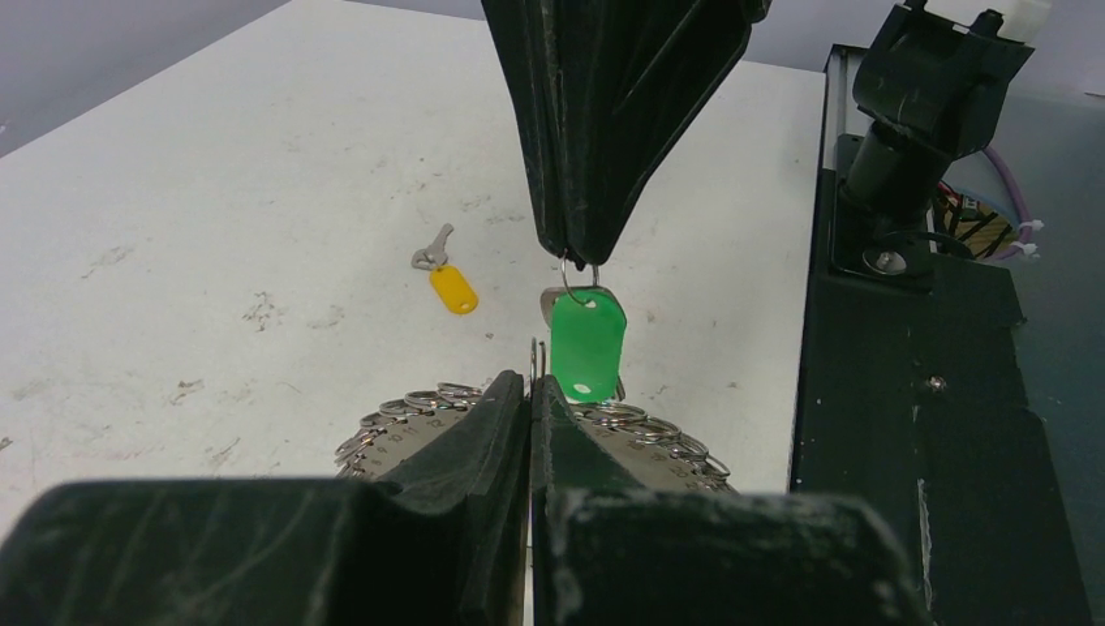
Relative to the green key at pixel (585, 325), is the yellow-tagged key at pixel (447, 279) closer to or farther from the camera?
farther

Is the green key at pixel (585, 325) less than 1.1 centimetres in width?
no

